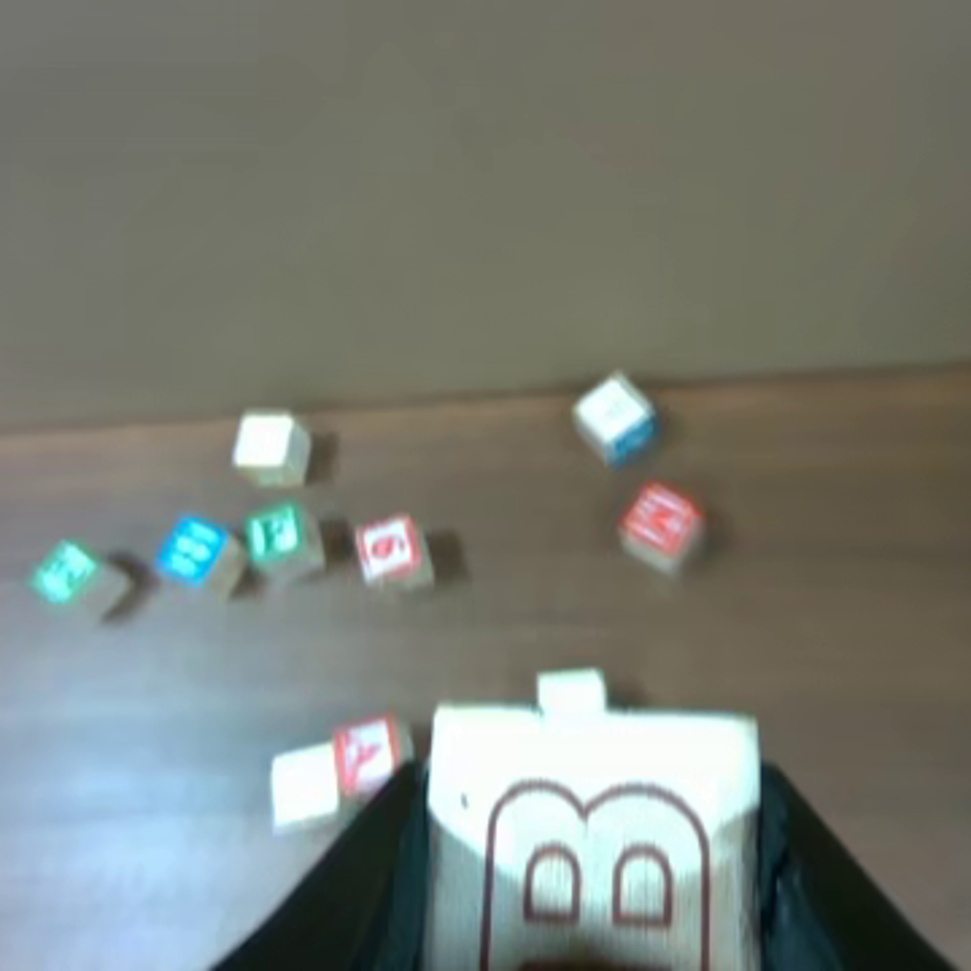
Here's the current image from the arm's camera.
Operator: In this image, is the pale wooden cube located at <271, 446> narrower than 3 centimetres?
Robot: No
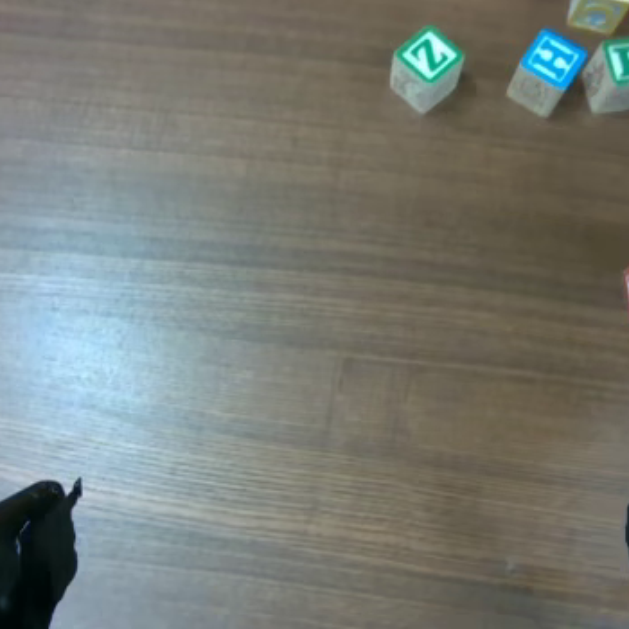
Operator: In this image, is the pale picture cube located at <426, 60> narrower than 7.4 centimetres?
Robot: Yes
